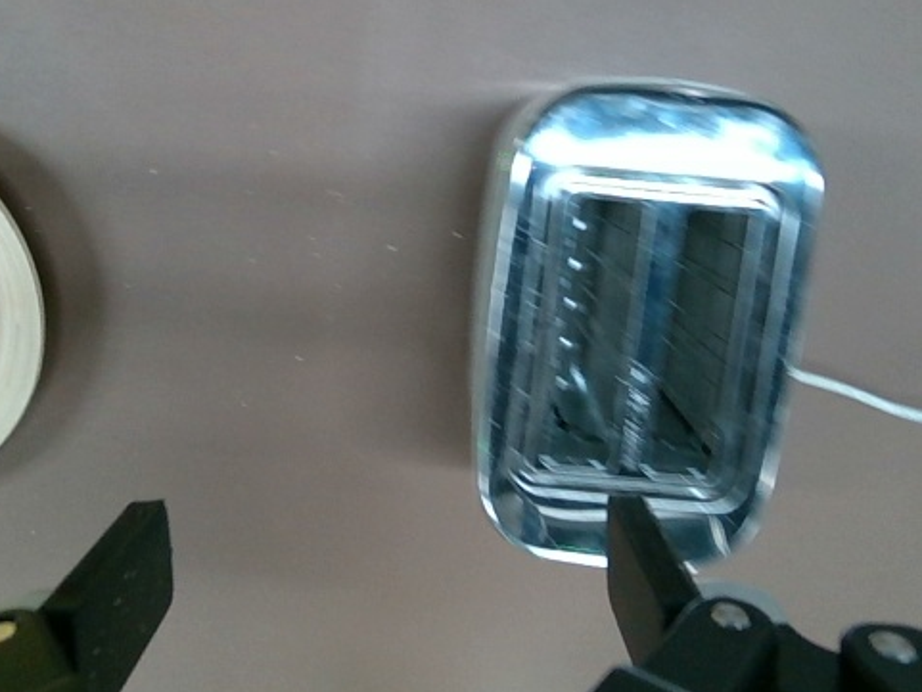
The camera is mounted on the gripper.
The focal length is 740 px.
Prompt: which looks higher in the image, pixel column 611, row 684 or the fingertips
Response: The fingertips.

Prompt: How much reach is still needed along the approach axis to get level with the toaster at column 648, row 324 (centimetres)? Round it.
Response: Approximately 20 centimetres.

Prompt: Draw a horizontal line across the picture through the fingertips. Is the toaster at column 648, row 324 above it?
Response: Yes.

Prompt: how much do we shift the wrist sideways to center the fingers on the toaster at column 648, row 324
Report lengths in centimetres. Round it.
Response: Right by 12 centimetres.

